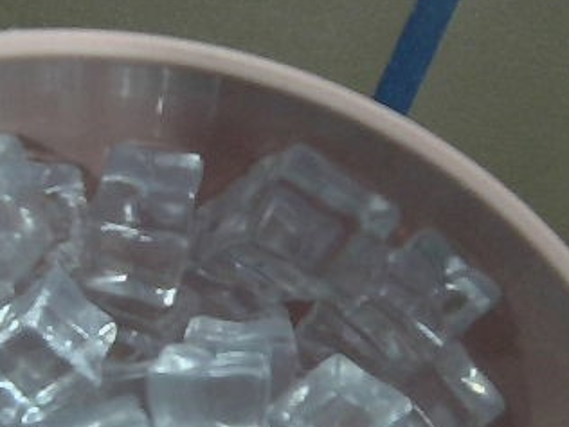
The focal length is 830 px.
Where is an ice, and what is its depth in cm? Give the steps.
Pixel: (206, 399)
Edge pixels: (152, 417), (265, 417)
Span in pixels = 265 - 152 = 113 px
Real span ≈ 2.2 cm
Distance = focal length * real span / span in pixels = 830 * 2.2 / 113 = 16.2 cm
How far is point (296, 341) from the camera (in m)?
0.171
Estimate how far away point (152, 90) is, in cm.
13.0
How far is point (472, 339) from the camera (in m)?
0.162
